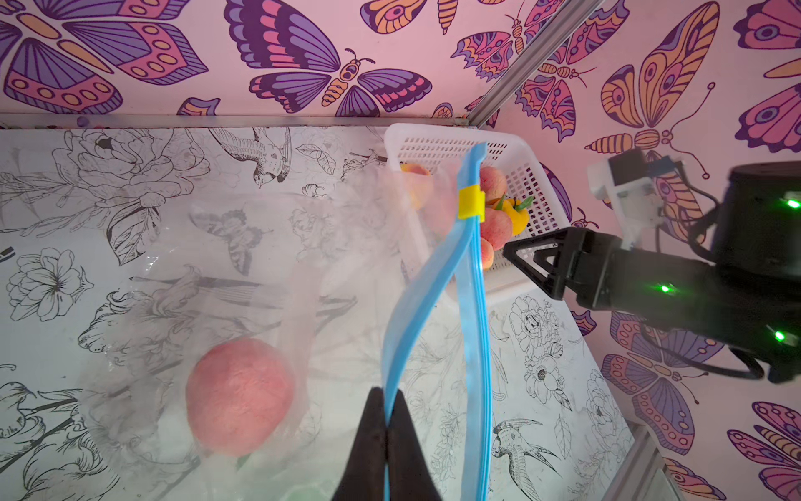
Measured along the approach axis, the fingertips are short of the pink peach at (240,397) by 9.5 centimetres.
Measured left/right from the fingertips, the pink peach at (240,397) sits 12.4 centimetres to the left.
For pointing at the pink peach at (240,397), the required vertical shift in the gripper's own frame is down.
